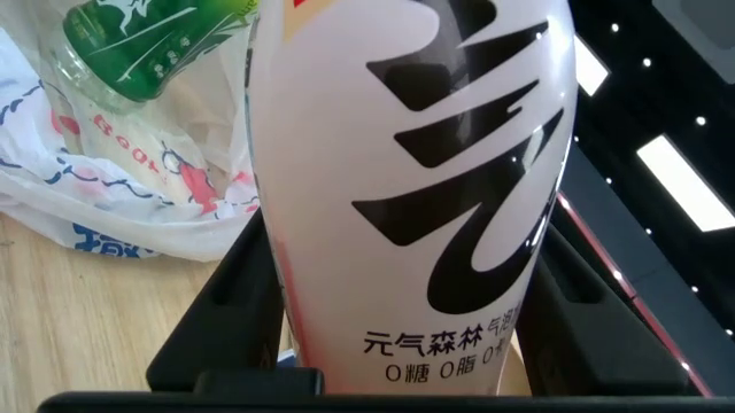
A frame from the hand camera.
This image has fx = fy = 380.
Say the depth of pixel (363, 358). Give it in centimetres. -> 7.5
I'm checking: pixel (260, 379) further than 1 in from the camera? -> Yes.
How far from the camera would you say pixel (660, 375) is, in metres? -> 0.064
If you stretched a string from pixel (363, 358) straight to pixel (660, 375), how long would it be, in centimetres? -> 5.2
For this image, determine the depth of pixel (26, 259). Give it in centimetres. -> 16.0
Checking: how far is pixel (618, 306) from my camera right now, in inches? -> 3.1
